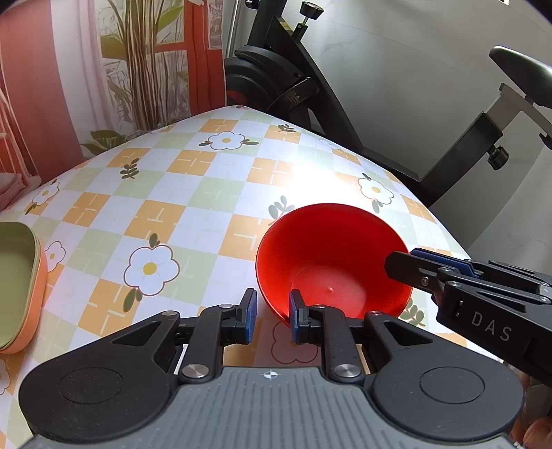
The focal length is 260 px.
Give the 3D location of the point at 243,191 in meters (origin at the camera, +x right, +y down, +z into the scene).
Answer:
(-0.034, -0.052, 0.316)

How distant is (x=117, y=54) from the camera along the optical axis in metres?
0.359

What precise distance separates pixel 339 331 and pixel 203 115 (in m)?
0.477

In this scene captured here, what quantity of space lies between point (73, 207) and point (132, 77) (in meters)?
0.332

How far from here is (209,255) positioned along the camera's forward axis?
253 mm

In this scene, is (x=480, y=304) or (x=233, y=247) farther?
(x=233, y=247)

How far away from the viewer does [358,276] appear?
0.208 meters

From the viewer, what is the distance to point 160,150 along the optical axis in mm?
365

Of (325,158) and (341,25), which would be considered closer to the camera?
(325,158)

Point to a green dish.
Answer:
(16, 279)

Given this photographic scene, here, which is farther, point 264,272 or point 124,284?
point 124,284

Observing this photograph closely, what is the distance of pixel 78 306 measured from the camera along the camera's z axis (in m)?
0.198

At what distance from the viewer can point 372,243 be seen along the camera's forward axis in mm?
201

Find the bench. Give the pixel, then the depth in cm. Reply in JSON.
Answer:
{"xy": [192, 193], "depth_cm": 30.7}

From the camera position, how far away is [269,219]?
290 mm

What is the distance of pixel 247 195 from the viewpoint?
31.2 cm

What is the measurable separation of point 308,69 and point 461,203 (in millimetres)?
706

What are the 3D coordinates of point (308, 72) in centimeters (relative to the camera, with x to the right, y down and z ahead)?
(9.6, -41.0, 56.0)

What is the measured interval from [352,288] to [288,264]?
0.059 metres
